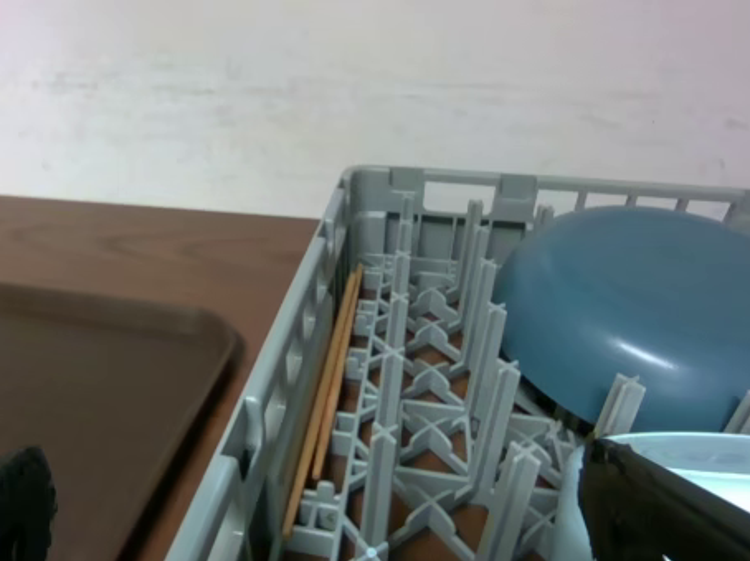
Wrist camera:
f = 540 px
the light-blue bowl seen at (651, 296) range from camera: 286 millimeters
the light-blue bowl seen at (651, 296) lateral side: Right
